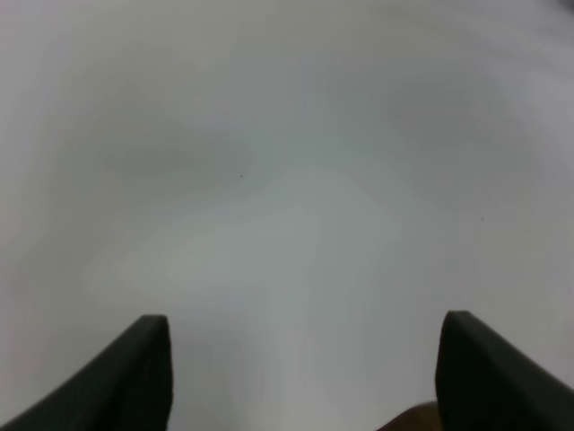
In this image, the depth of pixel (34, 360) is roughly 12.5 inches.
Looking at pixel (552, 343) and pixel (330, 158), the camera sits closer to pixel (552, 343).
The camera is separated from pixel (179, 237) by 14.3 inches.
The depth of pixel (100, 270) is 13.7 inches.
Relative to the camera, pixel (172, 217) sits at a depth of 14.6 inches.
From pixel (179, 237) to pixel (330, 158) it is 4.9 inches.
